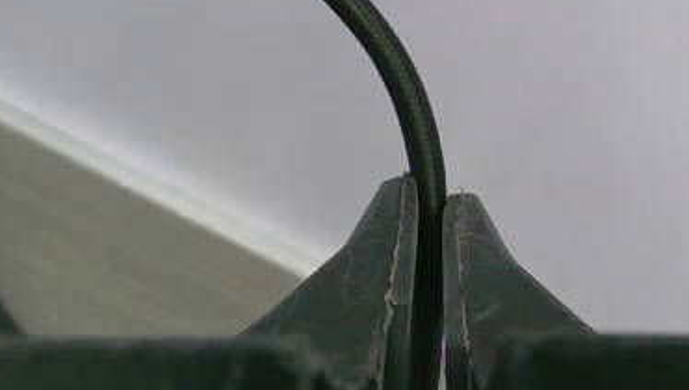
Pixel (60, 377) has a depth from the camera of 36 mm.
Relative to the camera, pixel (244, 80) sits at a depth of 511 mm.
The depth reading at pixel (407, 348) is 83 mm.
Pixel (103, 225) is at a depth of 553 mm.
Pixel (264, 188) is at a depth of 575 mm.
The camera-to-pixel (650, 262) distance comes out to 532 mm.
